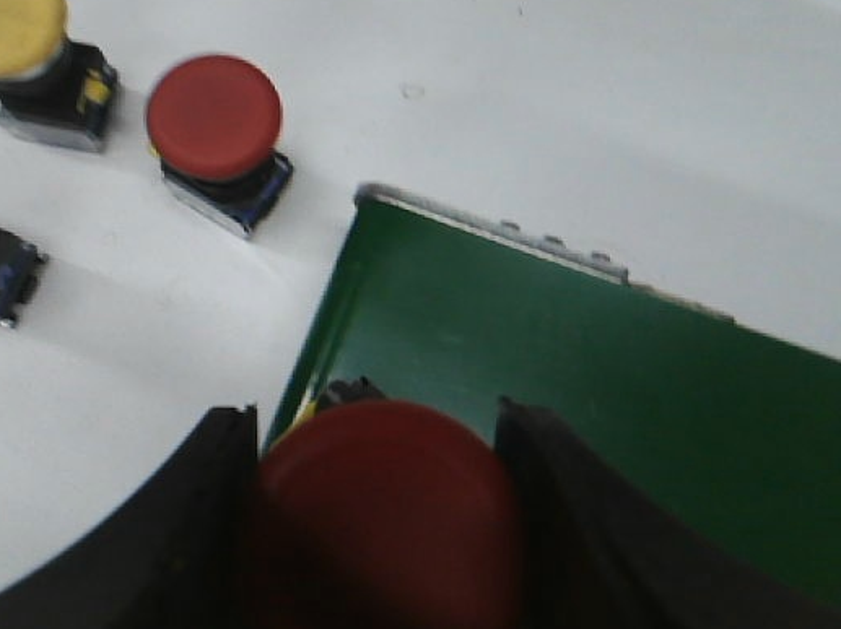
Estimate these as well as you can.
How wide is the red button @ 215,109 where the fingers would close on it?
1) 7.8 centimetres
2) 3.7 centimetres
=> 2
Guess how far the red button @ 215,109 is from the lens.
1) 22.8 centimetres
2) 37.3 centimetres
3) 61.1 centimetres
4) 100.0 centimetres
=> 1
